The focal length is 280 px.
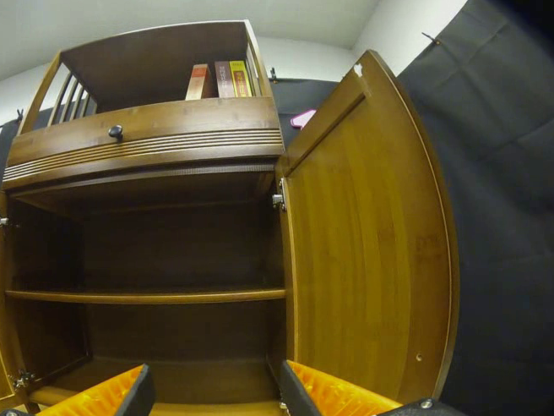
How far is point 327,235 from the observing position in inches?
11.13

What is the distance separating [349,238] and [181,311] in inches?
23.46

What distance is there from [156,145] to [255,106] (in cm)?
19.4

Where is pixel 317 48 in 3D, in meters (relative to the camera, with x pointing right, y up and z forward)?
(0.478, 1.616, 2.017)

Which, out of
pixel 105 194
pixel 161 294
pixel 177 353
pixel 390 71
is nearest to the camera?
pixel 390 71

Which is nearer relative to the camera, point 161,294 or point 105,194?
point 161,294

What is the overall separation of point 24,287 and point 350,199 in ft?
1.993

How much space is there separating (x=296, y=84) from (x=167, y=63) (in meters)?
0.617

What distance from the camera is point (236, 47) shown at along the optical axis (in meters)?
0.709

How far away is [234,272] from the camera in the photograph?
0.700m

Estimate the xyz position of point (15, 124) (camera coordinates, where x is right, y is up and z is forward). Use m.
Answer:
(-1.335, 0.604, 0.873)

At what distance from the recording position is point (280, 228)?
16.77 inches

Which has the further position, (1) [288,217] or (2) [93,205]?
(2) [93,205]

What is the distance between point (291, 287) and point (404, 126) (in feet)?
0.944

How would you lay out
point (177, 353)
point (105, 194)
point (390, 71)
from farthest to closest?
point (177, 353), point (105, 194), point (390, 71)

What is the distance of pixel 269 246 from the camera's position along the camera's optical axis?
0.559m

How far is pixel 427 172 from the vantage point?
5.71 inches

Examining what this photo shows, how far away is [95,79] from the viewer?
685 millimetres

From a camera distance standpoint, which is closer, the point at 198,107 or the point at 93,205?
the point at 198,107

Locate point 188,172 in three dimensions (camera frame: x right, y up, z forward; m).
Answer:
(-0.138, 0.066, 0.411)

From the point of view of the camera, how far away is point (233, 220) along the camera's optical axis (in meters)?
0.742

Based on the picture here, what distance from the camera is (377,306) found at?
0.622 ft

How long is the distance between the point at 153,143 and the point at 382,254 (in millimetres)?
392
